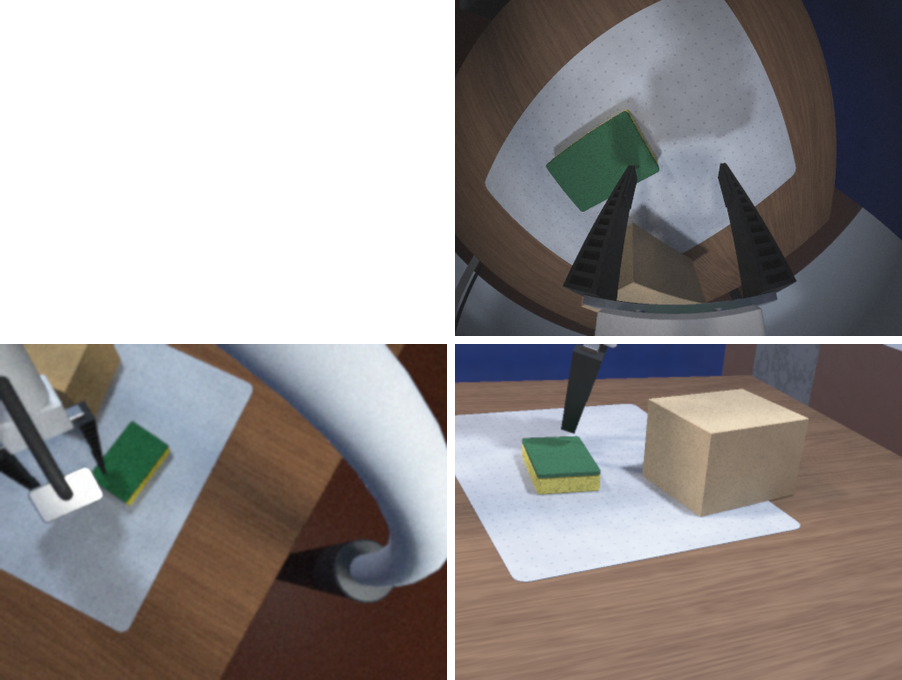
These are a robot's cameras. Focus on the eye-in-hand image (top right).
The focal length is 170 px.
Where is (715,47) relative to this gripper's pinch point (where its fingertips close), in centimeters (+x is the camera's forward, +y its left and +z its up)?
(0.2, -4.2, 13.6)

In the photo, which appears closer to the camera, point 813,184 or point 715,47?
point 715,47

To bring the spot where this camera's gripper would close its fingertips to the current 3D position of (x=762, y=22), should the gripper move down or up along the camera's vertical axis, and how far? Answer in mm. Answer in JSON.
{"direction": "up", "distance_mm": 189}

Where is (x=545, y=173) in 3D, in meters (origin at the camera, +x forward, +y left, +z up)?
(0.176, 0.168, -0.007)

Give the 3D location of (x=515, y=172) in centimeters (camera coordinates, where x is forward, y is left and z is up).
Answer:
(16.4, 22.1, -0.7)

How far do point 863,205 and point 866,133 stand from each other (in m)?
0.256

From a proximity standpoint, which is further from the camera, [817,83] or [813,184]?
[813,184]

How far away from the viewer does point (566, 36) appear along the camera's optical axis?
0.121 metres

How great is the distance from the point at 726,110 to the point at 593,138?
5.82 inches

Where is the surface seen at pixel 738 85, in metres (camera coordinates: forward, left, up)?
(0.182, -0.071, 0.096)

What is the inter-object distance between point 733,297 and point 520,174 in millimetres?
2524

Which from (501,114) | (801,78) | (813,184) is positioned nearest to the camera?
(501,114)

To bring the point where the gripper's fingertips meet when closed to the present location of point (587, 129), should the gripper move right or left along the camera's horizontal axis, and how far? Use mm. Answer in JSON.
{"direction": "left", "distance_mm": 97}

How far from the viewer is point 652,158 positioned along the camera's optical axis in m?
0.171

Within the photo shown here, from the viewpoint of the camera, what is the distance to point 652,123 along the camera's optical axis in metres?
0.183

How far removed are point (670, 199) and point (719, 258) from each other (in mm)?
186

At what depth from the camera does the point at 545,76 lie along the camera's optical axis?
13.4cm

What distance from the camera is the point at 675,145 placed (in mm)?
198

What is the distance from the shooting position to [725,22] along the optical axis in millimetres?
147

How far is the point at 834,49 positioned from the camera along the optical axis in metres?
0.216

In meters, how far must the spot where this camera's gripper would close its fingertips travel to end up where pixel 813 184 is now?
0.315

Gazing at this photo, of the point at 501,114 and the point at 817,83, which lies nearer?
the point at 501,114

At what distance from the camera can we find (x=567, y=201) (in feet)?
0.649

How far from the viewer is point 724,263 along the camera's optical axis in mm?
325

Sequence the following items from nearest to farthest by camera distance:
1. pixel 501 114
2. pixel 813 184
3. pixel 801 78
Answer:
pixel 501 114, pixel 801 78, pixel 813 184

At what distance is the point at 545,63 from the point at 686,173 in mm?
217

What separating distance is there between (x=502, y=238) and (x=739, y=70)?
19.24 inches
